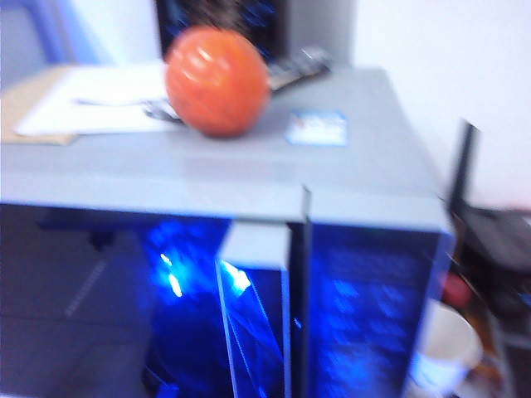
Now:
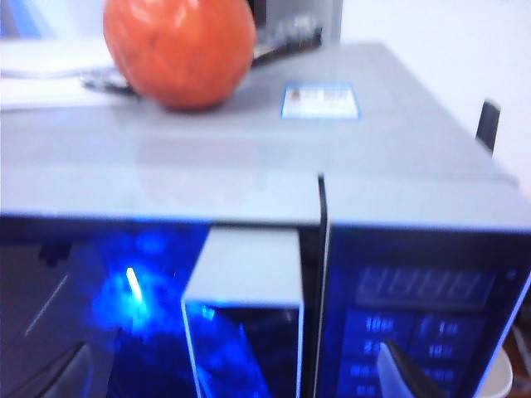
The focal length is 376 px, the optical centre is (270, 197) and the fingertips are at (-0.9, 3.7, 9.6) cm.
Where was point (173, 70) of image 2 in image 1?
[212, 113]
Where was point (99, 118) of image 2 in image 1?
[158, 141]
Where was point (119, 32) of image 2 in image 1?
[176, 88]
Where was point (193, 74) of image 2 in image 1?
[226, 116]
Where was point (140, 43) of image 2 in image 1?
[190, 96]
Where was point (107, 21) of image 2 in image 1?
[167, 79]
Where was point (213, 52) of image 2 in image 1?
[240, 101]
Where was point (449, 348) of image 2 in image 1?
[395, 309]
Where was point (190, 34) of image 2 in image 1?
[224, 91]
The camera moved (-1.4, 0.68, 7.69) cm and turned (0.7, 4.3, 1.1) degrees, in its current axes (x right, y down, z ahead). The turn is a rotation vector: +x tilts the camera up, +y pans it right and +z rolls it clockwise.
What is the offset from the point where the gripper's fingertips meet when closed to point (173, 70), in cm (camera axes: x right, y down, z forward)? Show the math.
In image 1: (212, 113)
Lens distortion: small
Corrected for the turn = (212, 113) rotated by (-0.7, -4.3, -1.1) degrees = (181, 118)
Parallax in y = 118 − 70 = 48 px
Pixels from centre = 118 − 197 = -79 px
Depth = (focal length × move down − pixels from centre × move ahead) ÷ parallax = (376 × 0.68 − (-79) × 7.69) ÷ 48 = (255.68 − (-607.51)) ÷ 48 = 863.19 ÷ 48 = 18.0 cm
Right of the camera = (x − centre x) × depth ÷ focal length = (173 − 270) × 18.0 ÷ 376 = -4.6 cm
Down from the camera = (y − centre y) × depth ÷ focal length = (70 − 197) × 18.0 ÷ 376 = -6.1 cm
Offset = (right, down, depth) − fingertips = (-4.6, -6.1, 18.0) − (-0.9, 3.7, 9.6) = (-3.7, -9.8, 8.4) cm
Between the fingers? no
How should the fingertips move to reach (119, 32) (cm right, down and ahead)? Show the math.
In image 1: (176, 88)
Lens distortion: small
Corrected for the turn = (176, 88) rotated by (-0.7, -4.3, -1.1) degrees = (144, 93)
Parallax in y = 93 − 32 = 61 px
Pixels from centre = 93 − 197 = -104 px
Depth = (focal length × move down − pixels from centre × move ahead) ÷ parallax = (376 × 0.68 − (-104) × 7.69) ÷ 61 = (255.68 − (-799.76)) ÷ 61 = 1055.44 ÷ 61 = 17.3 cm
Right of the camera = (x − centre x) × depth ÷ focal length = (119 − 270) × 17.3 ÷ 376 = -6.9 cm
Down from the camera = (y − centre y) × depth ÷ focal length = (32 − 197) × 17.3 ÷ 376 = -7.6 cm
Offset = (right, down, depth) − fingertips = (-6.9, -7.6, 17.3) − (-0.9, 3.7, 9.6) = (-6.0, -11.3, 7.7) cm
Between the fingers? no
